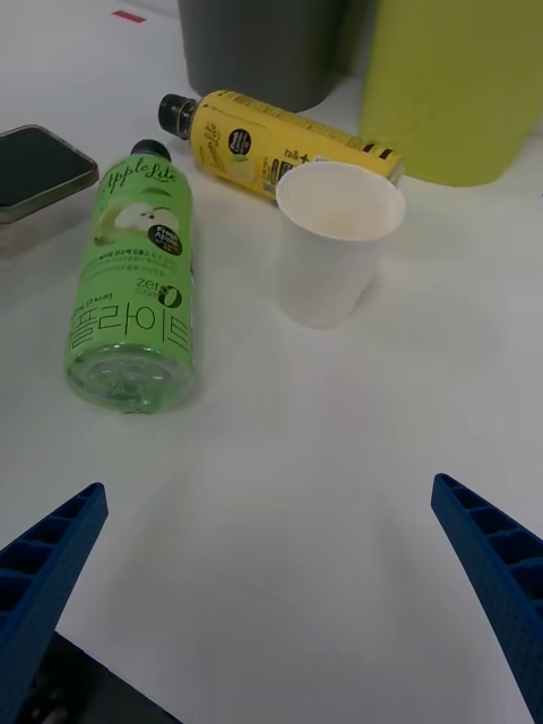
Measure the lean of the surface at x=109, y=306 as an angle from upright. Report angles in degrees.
77
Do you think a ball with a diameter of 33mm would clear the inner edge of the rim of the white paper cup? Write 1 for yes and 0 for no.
1
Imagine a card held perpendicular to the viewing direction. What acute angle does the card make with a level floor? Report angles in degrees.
36
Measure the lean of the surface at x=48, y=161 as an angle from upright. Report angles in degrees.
89
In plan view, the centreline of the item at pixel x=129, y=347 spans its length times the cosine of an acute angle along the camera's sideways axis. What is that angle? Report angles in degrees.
85
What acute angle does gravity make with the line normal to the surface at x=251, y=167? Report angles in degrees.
88
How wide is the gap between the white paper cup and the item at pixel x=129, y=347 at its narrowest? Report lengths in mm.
49
